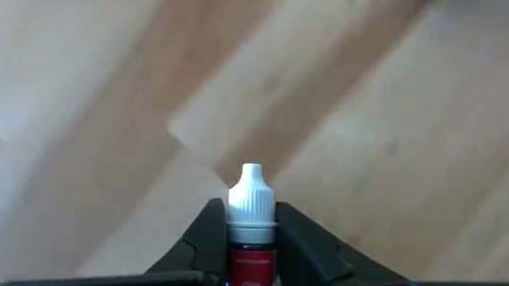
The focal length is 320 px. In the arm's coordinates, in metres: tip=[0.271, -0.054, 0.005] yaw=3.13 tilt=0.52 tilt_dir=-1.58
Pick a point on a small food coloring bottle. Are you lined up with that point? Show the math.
Small food coloring bottle: pixel (251, 242)
Spot straight below the gripper: (260, 220)
Gap right in the picture ≈ -0.004 m
Gap up in the picture ≈ -0.006 m
Picture right, in the arm's axes = (cos(yaw), sin(yaw)) = (cos(3.13), sin(3.13)) = (-1.000, 0.012)
Picture up, in the arm's axes = (-sin(yaw), cos(yaw)) = (-0.012, -1.000)
Move = gap right × picture right + gap up × picture up = -0.004 × (-1.000, 0.012) + (-0.006) × (-0.012, -1.000) = (0.004, 0.006) m
Goal = tip + move = (0.271, -0.054) + (0.004, 0.006) = (0.275, -0.048) m
Length of the move = √(0.004² + 0.006²) = 0.007 m
Lined up (within 0.02 m)? 0.007 < 0.02, so yes
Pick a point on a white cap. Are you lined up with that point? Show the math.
White cap: pixel (251, 193)
Spot straight below the gripper: (260, 220)
Gap right in the picture ≈ -0.004 m
Gap up in the picture ≈ 0.008 m
Picture right, in the arm's axes = (cos(yaw), sin(yaw)) = (cos(3.13), sin(3.13)) = (-1.000, 0.012)
Picture up, in the arm's axes = (-sin(yaw), cos(yaw)) = (-0.012, -1.000)
Move = gap right × picture right + gap up × picture up = -0.004 × (-1.000, 0.012) + 0.008 × (-0.012, -1.000) = (0.004, -0.008) m
Goal = tip + move = (0.271, -0.054) + (0.004, -0.008) = (0.275, -0.062) m
Length of the move = √(0.004² + (-0.008)²) = 0.009 m
Lined up (within 0.02 m)? 0.009 < 0.02, so yes
